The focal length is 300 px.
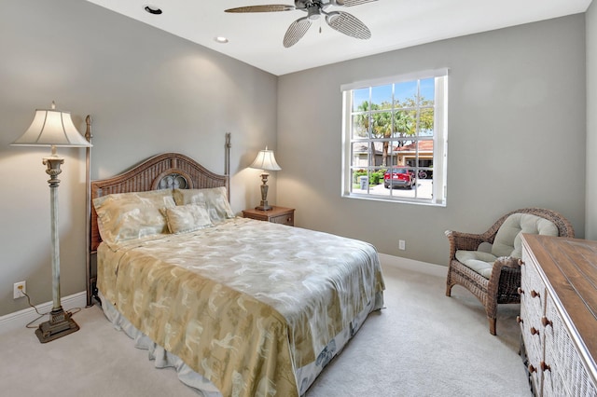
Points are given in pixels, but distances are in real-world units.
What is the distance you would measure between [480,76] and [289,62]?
2432 millimetres

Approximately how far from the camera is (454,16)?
289 centimetres

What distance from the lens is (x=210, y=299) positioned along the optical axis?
1.72m

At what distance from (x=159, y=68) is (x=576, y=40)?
4157 mm

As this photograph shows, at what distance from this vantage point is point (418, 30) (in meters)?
3.21

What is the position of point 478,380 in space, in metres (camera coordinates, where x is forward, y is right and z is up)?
(1.88, 1.13, -1.15)

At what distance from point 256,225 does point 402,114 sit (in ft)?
7.69

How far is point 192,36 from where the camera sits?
3.43m

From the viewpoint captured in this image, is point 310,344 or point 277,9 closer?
point 310,344

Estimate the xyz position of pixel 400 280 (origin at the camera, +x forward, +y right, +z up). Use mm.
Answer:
(3484, 1194, -954)

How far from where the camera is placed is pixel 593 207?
2.54 meters

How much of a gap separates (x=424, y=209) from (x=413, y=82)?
159 cm

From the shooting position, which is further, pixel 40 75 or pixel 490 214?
pixel 490 214

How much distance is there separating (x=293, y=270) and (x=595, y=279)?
153cm

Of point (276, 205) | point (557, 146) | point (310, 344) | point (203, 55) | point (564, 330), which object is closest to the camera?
point (564, 330)

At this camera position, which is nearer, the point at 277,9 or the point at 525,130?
the point at 277,9

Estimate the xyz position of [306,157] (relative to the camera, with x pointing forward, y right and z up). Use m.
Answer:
(4.66, 0.12, 0.65)

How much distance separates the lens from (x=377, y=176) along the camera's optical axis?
4176mm

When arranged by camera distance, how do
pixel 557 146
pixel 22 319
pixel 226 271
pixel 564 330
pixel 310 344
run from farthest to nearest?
pixel 557 146, pixel 22 319, pixel 226 271, pixel 310 344, pixel 564 330

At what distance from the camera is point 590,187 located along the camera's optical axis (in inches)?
105

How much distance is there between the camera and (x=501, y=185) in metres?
3.19

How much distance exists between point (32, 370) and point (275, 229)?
6.87 ft

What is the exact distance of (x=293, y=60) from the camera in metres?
4.16
